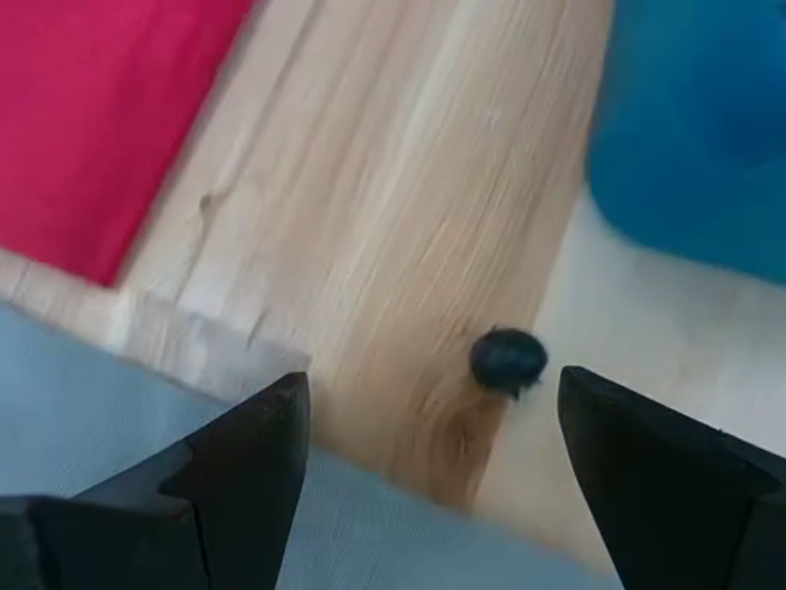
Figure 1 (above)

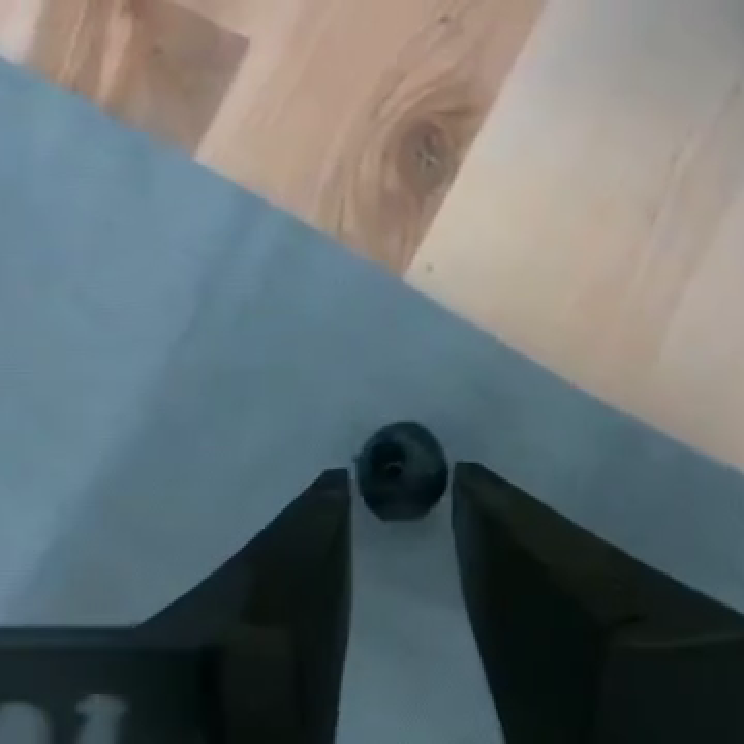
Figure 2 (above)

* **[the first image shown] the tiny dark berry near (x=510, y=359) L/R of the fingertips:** Right
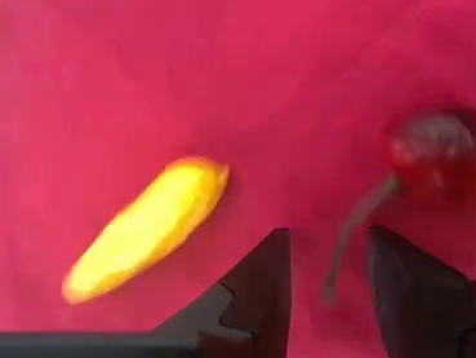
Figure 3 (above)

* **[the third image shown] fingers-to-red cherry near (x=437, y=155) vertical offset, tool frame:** Up: 0.03 m
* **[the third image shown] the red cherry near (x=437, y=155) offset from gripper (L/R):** Right: 0.02 m
